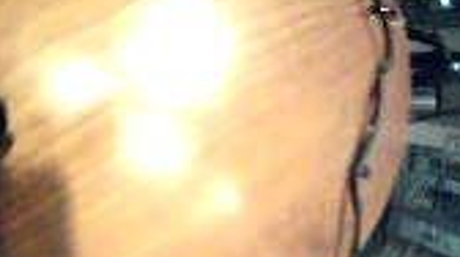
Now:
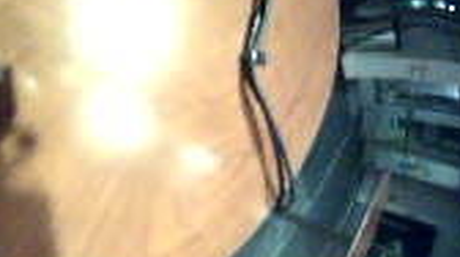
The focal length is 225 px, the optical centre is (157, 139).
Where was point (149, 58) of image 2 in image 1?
[296, 174]
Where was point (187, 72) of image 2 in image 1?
[316, 185]
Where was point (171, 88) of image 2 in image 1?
[303, 200]
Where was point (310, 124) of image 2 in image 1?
[370, 216]
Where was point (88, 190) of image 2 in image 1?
out of view
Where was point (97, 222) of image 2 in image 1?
out of view
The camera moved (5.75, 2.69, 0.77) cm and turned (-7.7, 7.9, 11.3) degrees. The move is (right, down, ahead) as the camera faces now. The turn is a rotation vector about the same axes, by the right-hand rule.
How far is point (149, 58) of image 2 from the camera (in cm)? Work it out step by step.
Match in image 1: (296, 174)
Lens distortion: too large to triangulate
Depth ≈ 9.4 cm
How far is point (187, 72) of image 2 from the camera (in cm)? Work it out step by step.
Match in image 1: (316, 185)
Lens distortion: too large to triangulate
Depth ≈ 10.2 cm
